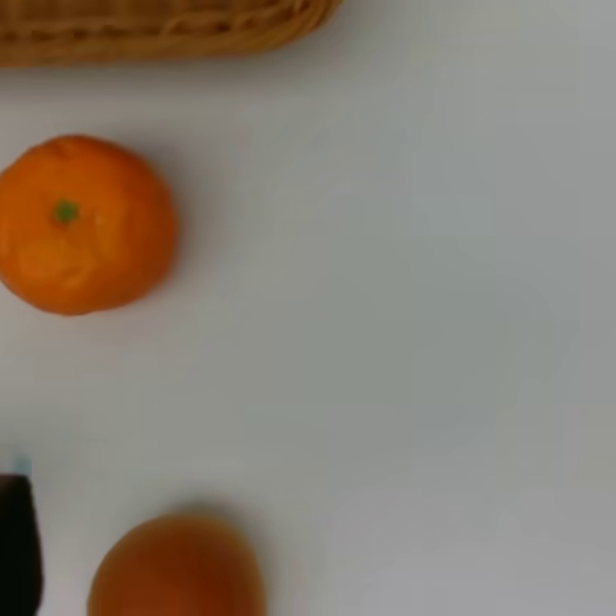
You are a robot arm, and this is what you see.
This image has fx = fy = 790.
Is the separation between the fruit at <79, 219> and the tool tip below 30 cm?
Yes
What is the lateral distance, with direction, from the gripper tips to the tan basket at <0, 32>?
Something like 12.6 cm left.
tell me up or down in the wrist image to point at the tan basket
Up, in its own frame.
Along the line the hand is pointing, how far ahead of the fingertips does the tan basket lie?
22.0 cm or so.
